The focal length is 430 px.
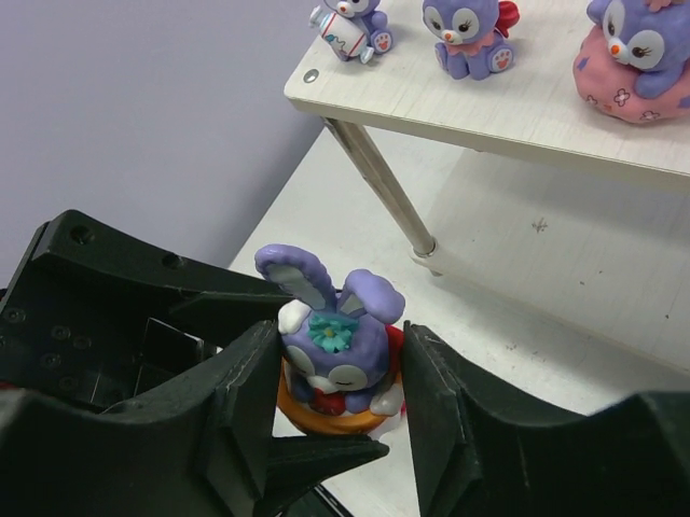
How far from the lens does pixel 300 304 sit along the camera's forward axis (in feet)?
0.430

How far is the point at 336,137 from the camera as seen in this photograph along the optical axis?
0.334 m

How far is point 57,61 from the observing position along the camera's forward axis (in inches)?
19.12

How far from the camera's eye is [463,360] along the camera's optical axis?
0.100m

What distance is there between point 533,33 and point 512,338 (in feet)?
1.173

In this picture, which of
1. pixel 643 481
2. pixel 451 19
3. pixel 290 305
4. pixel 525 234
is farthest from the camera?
pixel 525 234

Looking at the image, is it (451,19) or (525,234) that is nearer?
(451,19)

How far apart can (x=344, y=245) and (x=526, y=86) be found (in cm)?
45.9

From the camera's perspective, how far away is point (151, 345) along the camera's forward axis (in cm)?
17.9

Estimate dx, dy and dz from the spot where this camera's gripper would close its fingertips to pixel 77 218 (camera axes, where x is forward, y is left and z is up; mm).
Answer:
(2, 93, 33)

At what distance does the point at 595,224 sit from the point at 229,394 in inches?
18.30

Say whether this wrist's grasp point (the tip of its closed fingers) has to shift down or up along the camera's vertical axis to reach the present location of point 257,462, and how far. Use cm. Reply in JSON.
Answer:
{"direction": "down", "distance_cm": 3.2}

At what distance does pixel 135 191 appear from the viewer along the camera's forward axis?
2.012 ft

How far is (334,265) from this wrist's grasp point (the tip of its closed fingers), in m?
0.501

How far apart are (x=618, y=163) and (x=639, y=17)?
5.6 cm

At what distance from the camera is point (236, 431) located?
8.4 centimetres

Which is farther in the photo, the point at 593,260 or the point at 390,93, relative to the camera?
the point at 593,260

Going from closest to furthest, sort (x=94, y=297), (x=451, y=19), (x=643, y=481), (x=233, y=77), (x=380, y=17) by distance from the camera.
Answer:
(x=643, y=481), (x=94, y=297), (x=451, y=19), (x=380, y=17), (x=233, y=77)

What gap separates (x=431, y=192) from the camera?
2.049ft

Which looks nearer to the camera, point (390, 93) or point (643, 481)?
point (643, 481)

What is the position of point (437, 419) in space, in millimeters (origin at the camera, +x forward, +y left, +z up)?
(89, -20, -34)

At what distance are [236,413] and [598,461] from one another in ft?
0.211

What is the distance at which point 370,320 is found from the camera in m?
0.126

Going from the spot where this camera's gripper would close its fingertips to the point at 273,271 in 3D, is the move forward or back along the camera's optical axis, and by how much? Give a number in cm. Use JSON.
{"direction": "back", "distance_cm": 4.5}

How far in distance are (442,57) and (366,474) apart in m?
0.461

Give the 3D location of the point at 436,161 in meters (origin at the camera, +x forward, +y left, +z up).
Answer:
(0.643, -0.141, 0.146)

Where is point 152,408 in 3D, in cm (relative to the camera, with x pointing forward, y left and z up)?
(6.6, 3.0, -2.4)
